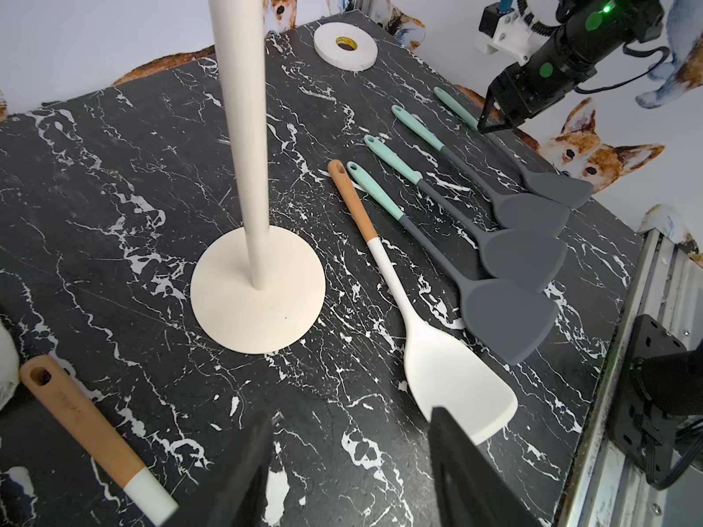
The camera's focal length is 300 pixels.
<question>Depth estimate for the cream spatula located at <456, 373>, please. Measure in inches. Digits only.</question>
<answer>12.0</answer>
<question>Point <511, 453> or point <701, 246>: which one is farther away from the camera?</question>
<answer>point <701, 246></answer>
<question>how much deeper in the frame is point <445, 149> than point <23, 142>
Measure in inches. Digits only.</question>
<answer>5.9</answer>
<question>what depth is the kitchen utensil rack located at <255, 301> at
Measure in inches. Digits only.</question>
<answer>12.0</answer>
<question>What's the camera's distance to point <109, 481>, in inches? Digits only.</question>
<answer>9.1</answer>
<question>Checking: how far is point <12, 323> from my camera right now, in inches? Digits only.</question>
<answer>10.1</answer>
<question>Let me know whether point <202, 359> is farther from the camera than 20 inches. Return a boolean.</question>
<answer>false</answer>
